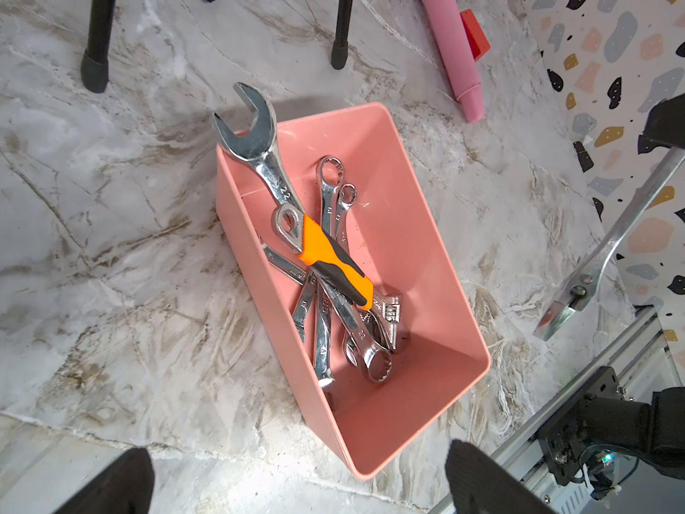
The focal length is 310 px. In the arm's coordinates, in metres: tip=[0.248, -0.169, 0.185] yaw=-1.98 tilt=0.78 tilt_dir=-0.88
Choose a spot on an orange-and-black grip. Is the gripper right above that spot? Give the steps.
Orange-and-black grip: at (334, 259)
Going straight down, the gripper lands at: (214, 397)
Error right in the picture ≈ 0.067 m
Error up in the picture ≈ 0.092 m
Picture right, in the arm's axes = (cos(yaw), sin(yaw)) = (cos(-1.98), sin(-1.98)) = (-0.398, -0.917)
Picture up, in the arm's axes = (-sin(yaw), cos(yaw)) = (0.917, -0.398)
Move = error right × picture right + error up × picture up = 0.067 × (-0.398, -0.917) + 0.092 × (0.917, -0.398) = (0.058, -0.098) m
New position = tip + move = (0.248, -0.169) + (0.058, -0.098) = (0.306, -0.267) m
Length of the move = √(0.058² + (-0.098)²) = 0.114 m
Lined up (within 0.02 m)? 0.114 ≥ 0.02, so no
